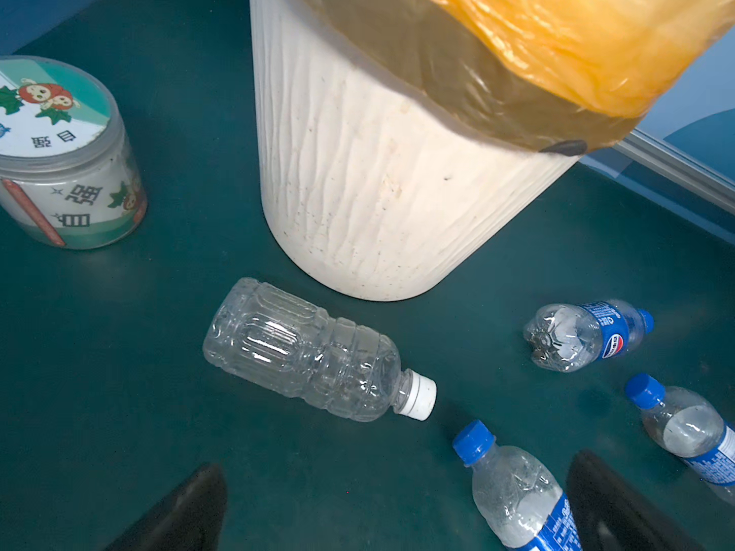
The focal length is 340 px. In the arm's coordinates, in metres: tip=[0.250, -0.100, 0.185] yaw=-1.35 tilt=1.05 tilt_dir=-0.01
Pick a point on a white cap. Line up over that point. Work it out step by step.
White cap: at (419, 404)
Where the gripper would land: (298, 476)
Offset right in the image ≈ 0.073 m
Offset up in the image ≈ 0.042 m
Image right, in the arm's axes = (cos(yaw), sin(yaw)) = (cos(-1.35), sin(-1.35)) = (0.219, -0.976)
Image up, in the arm's axes = (-sin(yaw), cos(yaw)) = (0.976, 0.219)
Move = offset right × image right + offset up × image up = 0.073 × (0.219, -0.976) + 0.042 × (0.976, 0.219) = (0.057, -0.062) m
Goal = tip + move = (0.250, -0.100) + (0.057, -0.062) = (0.307, -0.162) m
Length of the move = √(0.057² + (-0.062)²) = 0.084 m
Lined up to begin with (within 0.02 m)? 0.084 ≥ 0.02, so no
